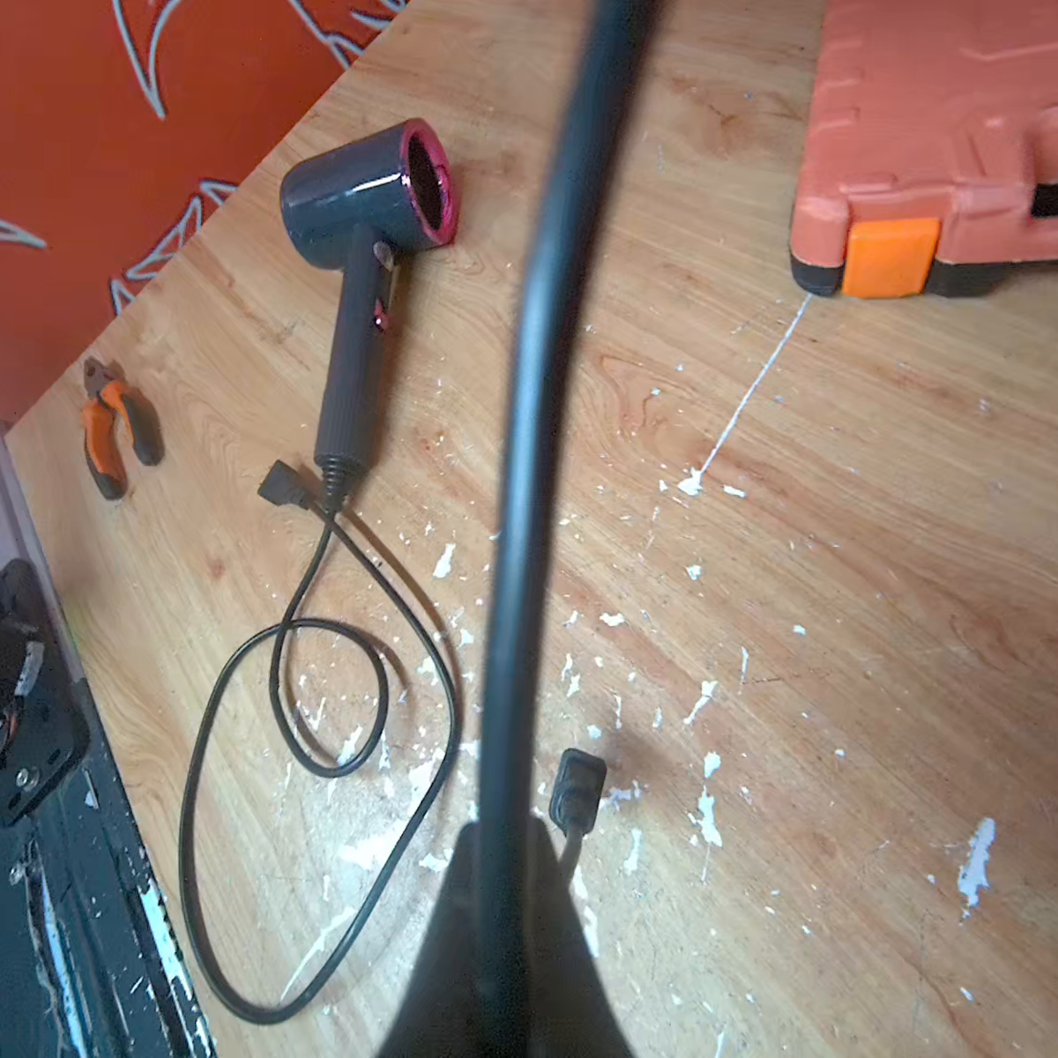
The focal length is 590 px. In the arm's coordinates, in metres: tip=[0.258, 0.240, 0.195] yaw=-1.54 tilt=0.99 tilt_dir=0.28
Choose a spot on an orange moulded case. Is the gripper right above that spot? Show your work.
Orange moulded case: at (1019, 130)
Going straight down, the gripper lands at: (662, 851)
Offset right in the image ~ 0.185 m
Offset up in the image ~ 0.251 m
Image right, in the arm's axes = (cos(yaw), sin(yaw)) = (cos(-1.54), sin(-1.54)) = (0.031, -1.000)
Image up, in the arm's axes = (-sin(yaw), cos(yaw)) = (1.000, 0.031)
Move = offset right * image right + offset up * image up = 0.185 * (0.031, -1.000) + 0.251 * (1.000, 0.031) = (0.257, -0.177) m
Target = tip + move = (0.258, 0.240) + (0.257, -0.177) = (0.515, 0.063) m
Distance to move = sqrt(0.257**2 + (-0.177)**2) = 0.312 m
Lined up (within 0.02 m)? 0.312 >= 0.02, so no
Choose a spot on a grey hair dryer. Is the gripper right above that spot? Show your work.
Grey hair dryer: at (367, 200)
Going straight down, the gripper lands at: (662, 851)
Offset right in the image ~ -0.146 m
Offset up in the image ~ 0.363 m
Image right, in the arm's axes = (cos(yaw), sin(yaw)) = (cos(-1.54), sin(-1.54)) = (0.031, -1.000)
Image up, in the arm's axes = (-sin(yaw), cos(yaw)) = (1.000, 0.031)
Move = offset right * image right + offset up * image up = -0.146 * (0.031, -1.000) + 0.363 * (1.000, 0.031) = (0.358, 0.157) m
Target = tip + move = (0.258, 0.240) + (0.358, 0.157) = (0.616, 0.397) m
Distance to move = sqrt(0.358**2 + 0.157**2) = 0.391 m
Lined up (within 0.02 m)? 0.391 >= 0.02, so no
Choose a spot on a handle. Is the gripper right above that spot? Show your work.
Handle: at (367, 292)
Going straight down, the gripper lands at: (662, 851)
Offset right in the image ~ -0.155 m
Offset up in the image ~ 0.309 m
Image right, in the arm's axes = (cos(yaw), sin(yaw)) = (cos(-1.54), sin(-1.54)) = (0.031, -1.000)
Image up, in the arm's axes = (-sin(yaw), cos(yaw)) = (1.000, 0.031)
Move = offset right * image right + offset up * image up = -0.155 * (0.031, -1.000) + 0.309 * (1.000, 0.031) = (0.304, 0.165) m
Target = tip + move = (0.258, 0.240) + (0.304, 0.165) = (0.562, 0.405) m
Distance to move = sqrt(0.304**2 + 0.165**2) = 0.346 m
Lined up (within 0.02 m)? 0.346 >= 0.02, so no
